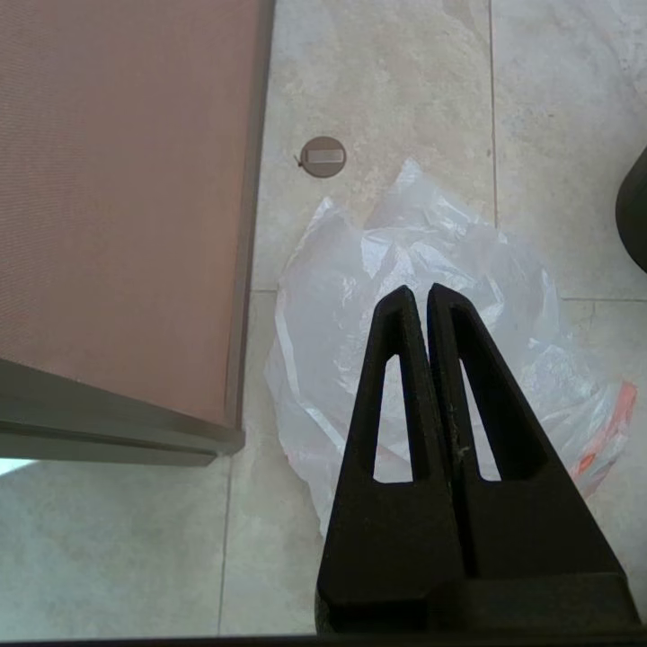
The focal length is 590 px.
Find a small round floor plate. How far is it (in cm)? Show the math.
Location: (323, 154)
Edge pixels: (304, 147), (342, 166)
Size in pixels = √((342 − 304)² + (166 − 147)²) = 42 px
Actual size ≈ 5.7 cm
Distance = focal length × actual size ÷ size in pixels = 590 × 5.7 ÷ 42 = 80.1 cm
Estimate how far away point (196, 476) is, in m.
0.64
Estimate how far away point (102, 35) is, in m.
0.33
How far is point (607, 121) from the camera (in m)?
0.78
